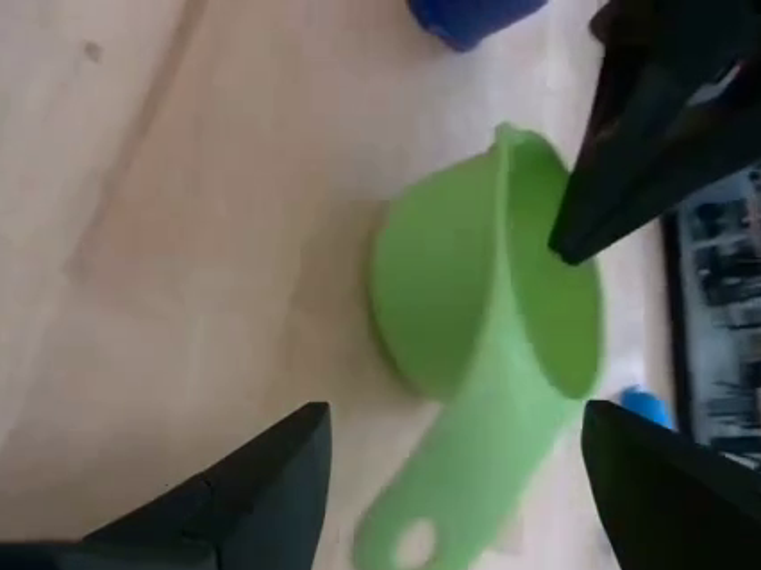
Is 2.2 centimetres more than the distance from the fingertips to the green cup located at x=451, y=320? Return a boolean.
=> false
